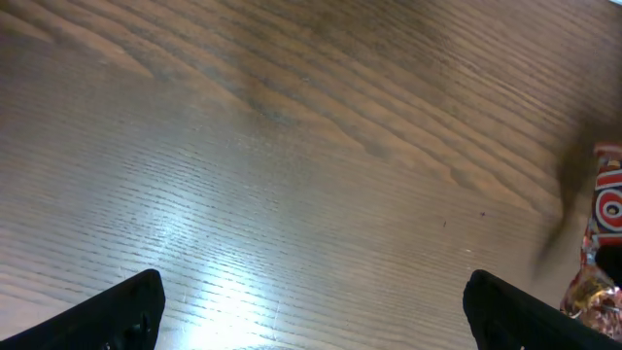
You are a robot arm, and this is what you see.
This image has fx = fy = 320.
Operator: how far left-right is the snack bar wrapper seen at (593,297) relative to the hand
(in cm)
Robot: right: 22.5 centimeters
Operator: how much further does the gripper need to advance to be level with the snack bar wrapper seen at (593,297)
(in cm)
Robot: about 11.3 centimeters
